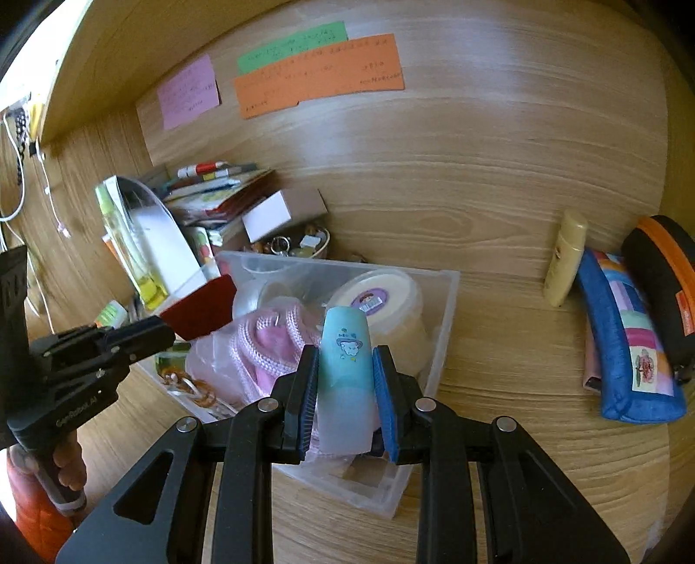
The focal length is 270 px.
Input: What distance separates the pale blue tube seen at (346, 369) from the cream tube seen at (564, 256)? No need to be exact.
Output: Close to 235mm.
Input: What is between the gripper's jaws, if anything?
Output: A pale blue and white tube
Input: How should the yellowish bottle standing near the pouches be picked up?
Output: Grip it gently around its sides and lift it straight up.
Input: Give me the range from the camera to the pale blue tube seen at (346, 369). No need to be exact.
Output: Looks like 110mm.
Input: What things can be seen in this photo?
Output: A wooden desk holds a clear plastic bin of odds and ends, a tube, a yellowish bottle, two pouches, a small box and a pile of books and pens, with paper notes on the wall behind and another gripper at the left.
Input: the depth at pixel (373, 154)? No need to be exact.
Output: I'd say 261mm.
